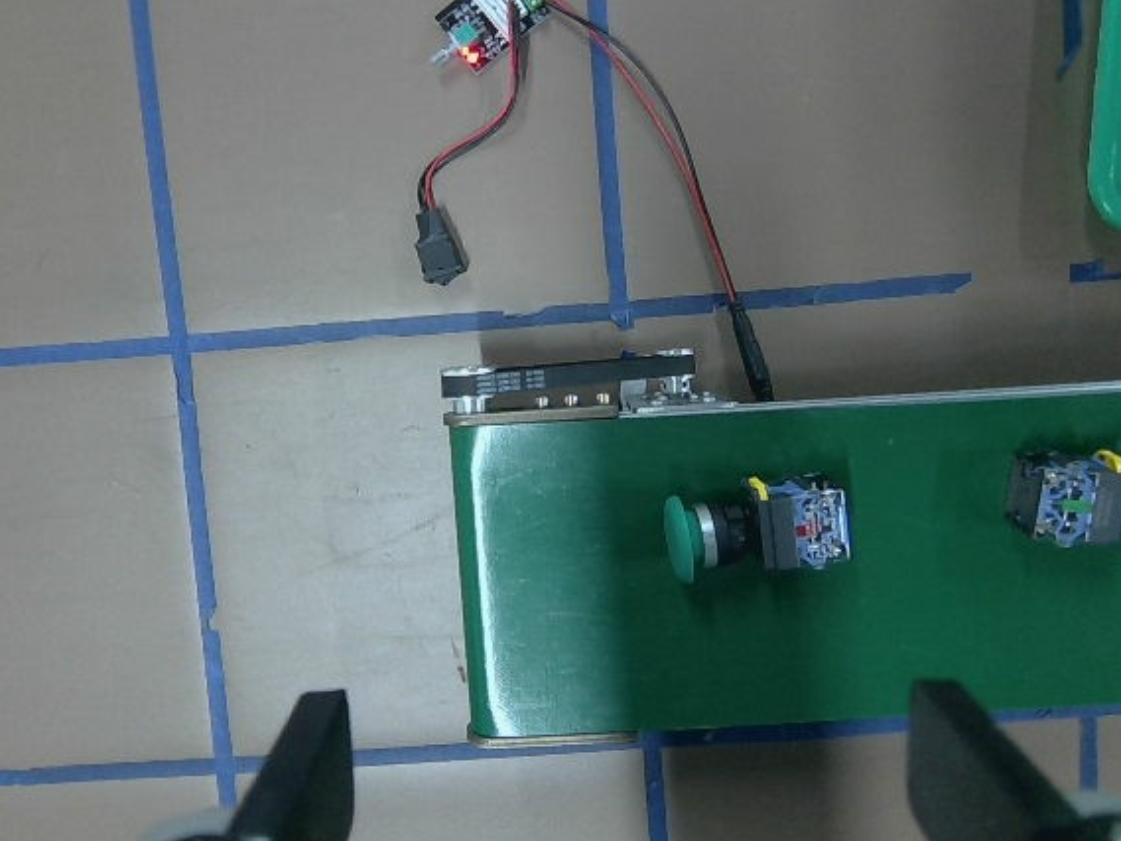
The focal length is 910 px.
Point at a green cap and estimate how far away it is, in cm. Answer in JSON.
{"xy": [684, 532], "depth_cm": 40.3}
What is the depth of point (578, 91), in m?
0.476
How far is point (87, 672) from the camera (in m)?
0.510
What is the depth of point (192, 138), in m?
0.482
